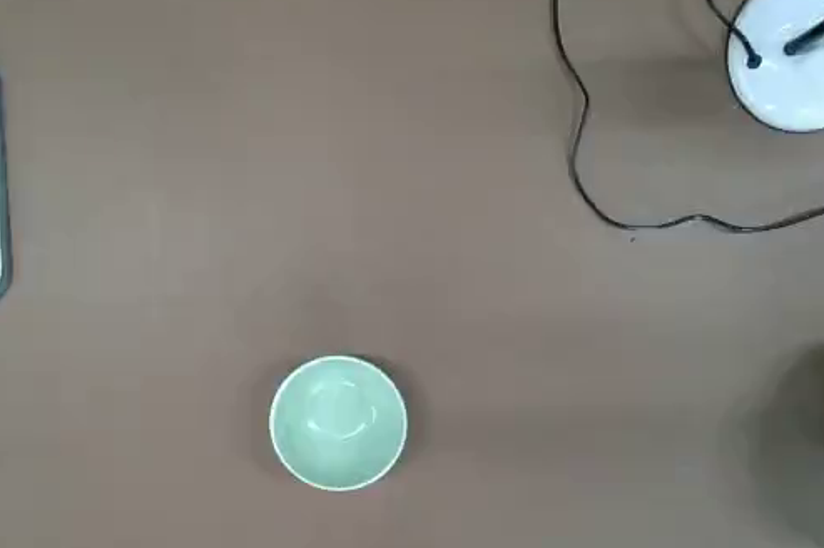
**Question:** Compute the depth of the small bowl in camera coordinates.
**Answer:** Approximately 61.2 centimeters.

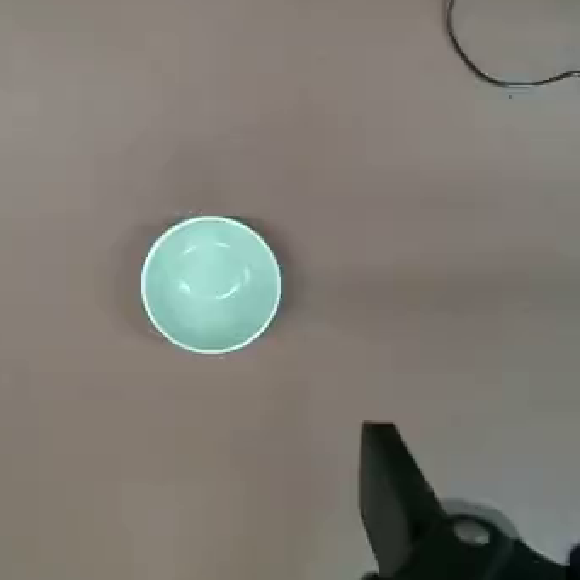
**Question:** Compute the depth of the small green bowl in camera coordinates.
**Answer:** Approximately 61.3 centimeters.

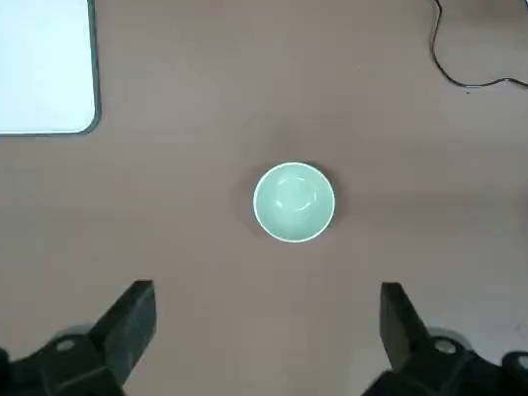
**Question:** Compute the depth of the small green bowl in camera coordinates.
**Answer:** Approximately 61.2 centimeters.

